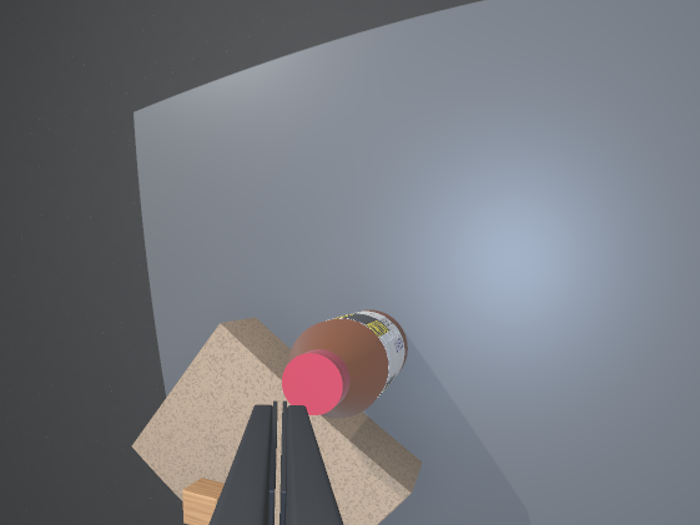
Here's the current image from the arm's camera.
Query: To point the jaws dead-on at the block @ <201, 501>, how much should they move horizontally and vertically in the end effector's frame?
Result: left 2 inches; down 7 inches
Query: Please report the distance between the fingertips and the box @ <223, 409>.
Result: approx. 9 inches
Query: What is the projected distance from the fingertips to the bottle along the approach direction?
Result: approx. 5 inches
